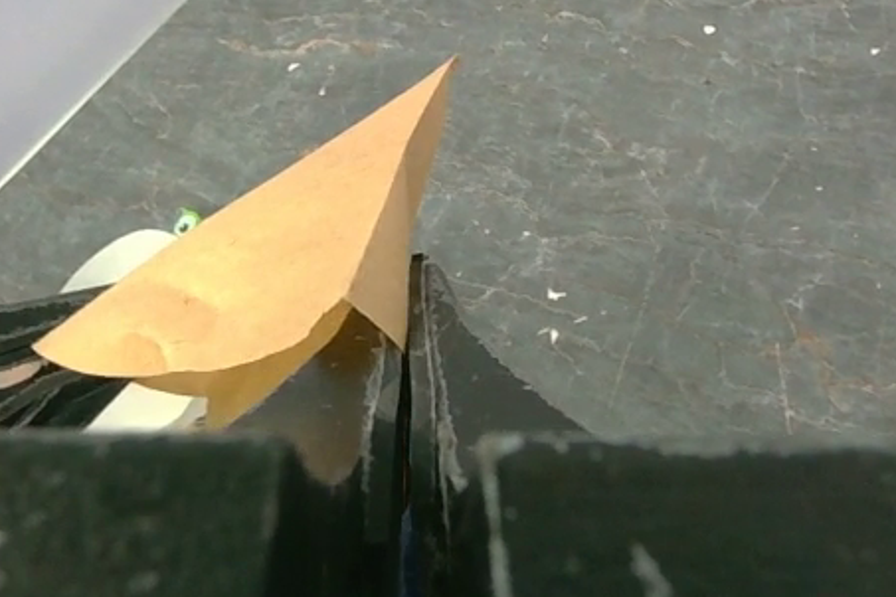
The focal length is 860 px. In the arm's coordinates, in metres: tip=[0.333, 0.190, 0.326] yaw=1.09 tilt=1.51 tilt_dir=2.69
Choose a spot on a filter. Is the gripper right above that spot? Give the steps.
Filter: at (266, 267)
Going straight down, the gripper lands at: (408, 280)
Error right in the picture ~ -0.015 m
Error up in the picture ~ -0.007 m
Picture right, in the arm's axes = (cos(yaw), sin(yaw)) = (cos(1.09), sin(1.09)) = (0.462, 0.887)
Picture up, in the arm's axes = (-sin(yaw), cos(yaw)) = (-0.887, 0.462)
Move = error right * picture right + error up * picture up = -0.015 * (0.462, 0.887) + (-0.007) * (-0.887, 0.462) = (-0.001, -0.017) m
Target = tip + move = (0.333, 0.190) + (-0.001, -0.017) = (0.332, 0.173) m
Distance to move = sqrt((-0.001)**2 + (-0.017)**2) = 0.017 m
Lined up (within 0.02 m)? 0.017 < 0.02, so yes
